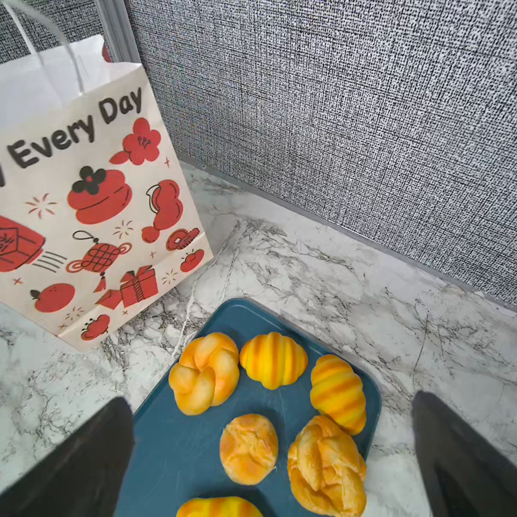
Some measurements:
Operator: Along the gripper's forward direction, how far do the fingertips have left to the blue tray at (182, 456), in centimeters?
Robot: Around 14.9 cm.
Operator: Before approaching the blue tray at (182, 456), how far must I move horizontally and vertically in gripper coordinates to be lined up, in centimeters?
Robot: Left: 11.2 cm, down: 28.1 cm.
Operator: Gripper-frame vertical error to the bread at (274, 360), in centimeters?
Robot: Down: 20.0 cm.
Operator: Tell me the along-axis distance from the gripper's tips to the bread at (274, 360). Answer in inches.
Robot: Around 8.5 in.
